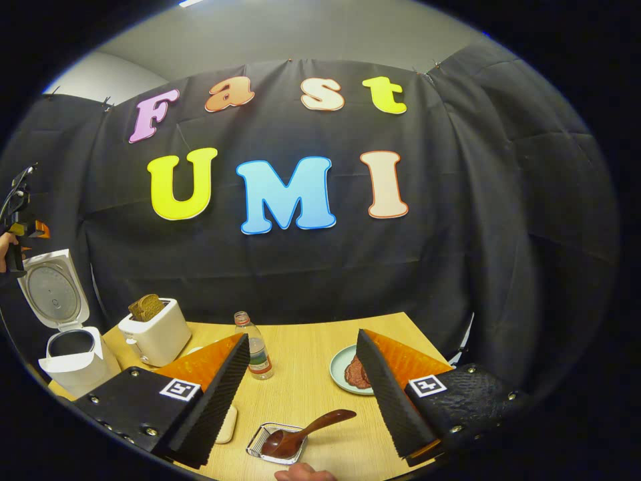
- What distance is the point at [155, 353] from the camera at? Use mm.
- 357 mm
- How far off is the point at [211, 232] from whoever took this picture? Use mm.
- 710 mm
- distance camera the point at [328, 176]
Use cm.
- 74.8 cm
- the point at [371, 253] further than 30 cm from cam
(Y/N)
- Y
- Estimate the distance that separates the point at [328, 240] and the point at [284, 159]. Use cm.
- 37.2 cm
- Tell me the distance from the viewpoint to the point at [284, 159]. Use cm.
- 72.8 cm
